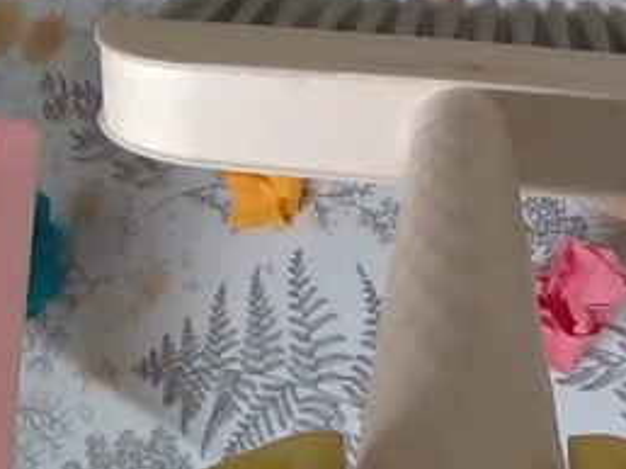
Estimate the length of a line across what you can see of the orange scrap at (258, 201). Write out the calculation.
Actual size: about 3.2 cm
Edge pixels: (229, 201), (304, 201)
Size in pixels = 304 - 229 = 75 px
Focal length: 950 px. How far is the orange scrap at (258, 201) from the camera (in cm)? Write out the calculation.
Distance from the camera = focal length * actual size / size in pixels = 950 * 3.2 / 75 = 40.5 cm
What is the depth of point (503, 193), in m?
0.145
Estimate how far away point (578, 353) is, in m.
0.316
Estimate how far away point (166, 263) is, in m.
0.411
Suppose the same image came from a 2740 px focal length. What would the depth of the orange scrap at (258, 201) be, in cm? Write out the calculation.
Distance from the camera = focal length * actual size / size in pixels = 2740 * 3.2 / 75 = 116.9 cm
